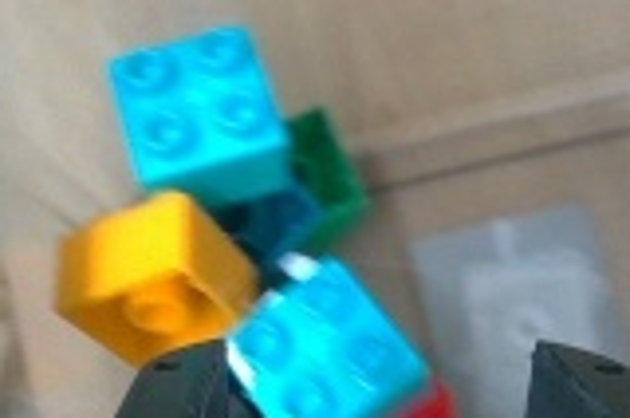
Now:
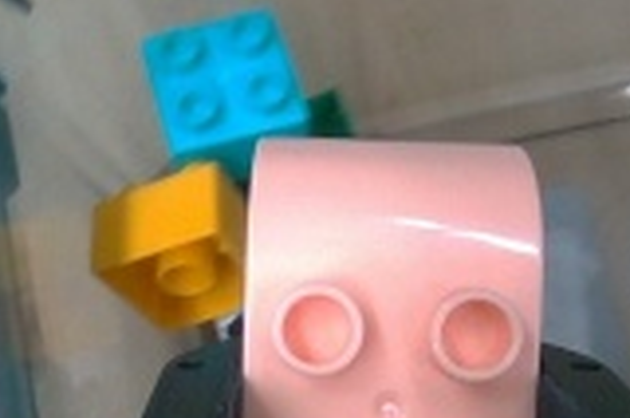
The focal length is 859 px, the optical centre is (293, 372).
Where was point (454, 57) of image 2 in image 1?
[451, 68]
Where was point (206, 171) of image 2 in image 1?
[175, 201]
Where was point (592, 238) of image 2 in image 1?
[599, 258]
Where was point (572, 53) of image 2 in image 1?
[576, 61]
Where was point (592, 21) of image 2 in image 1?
[597, 27]
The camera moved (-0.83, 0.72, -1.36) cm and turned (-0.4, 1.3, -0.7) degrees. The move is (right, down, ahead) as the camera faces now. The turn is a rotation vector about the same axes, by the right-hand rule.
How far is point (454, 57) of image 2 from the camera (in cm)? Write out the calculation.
In image 1: (451, 68)
Lens distortion: small
Without the rotation = (451, 68) rotated by (0.4, -1.3, 0.7) degrees = (435, 64)
Disparity in x = 435 - 454 = -19 px
Pixels from centre = 435 - 293 = 142 px
Depth = (focal length * move right - pixels from centre * move ahead) / disparity = (859 * (-0.83) - 142 * (-1.36)) / (-19) = (-712.97 - (-193.12)) / (-19) = -519.85 / (-19) = 27.4 cm
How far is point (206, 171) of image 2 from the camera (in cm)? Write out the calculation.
In image 1: (175, 201)
Lens distortion: small
Without the rotation = (175, 201) rotated by (0.4, -1.3, 0.7) degrees = (157, 193)
Disparity in x = 157 - 206 = -49 px
Pixels from centre = 157 - 293 = -136 px
Depth = (focal length * move right - pixels from centre * move ahead) / disparity = (859 * (-0.83) - (-136) * (-1.36)) / (-49) = (-712.97 - 184.96) / (-49) = -897.93 / (-49) = 18.3 cm
